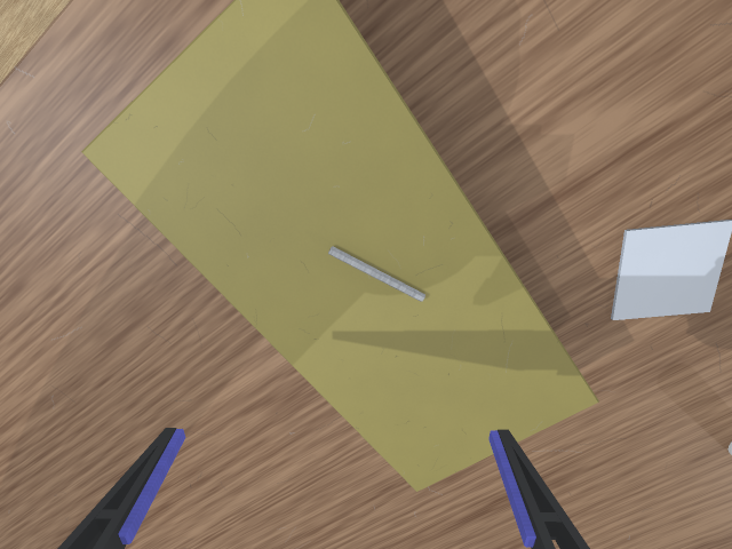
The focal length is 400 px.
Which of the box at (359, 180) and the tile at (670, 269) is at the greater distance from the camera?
the tile
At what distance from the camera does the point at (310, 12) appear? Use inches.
5.1 in
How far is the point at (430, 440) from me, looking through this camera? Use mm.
202 mm
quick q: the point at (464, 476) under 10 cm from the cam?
no
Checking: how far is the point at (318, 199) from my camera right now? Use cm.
15.3 cm
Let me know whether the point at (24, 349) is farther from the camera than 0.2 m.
yes
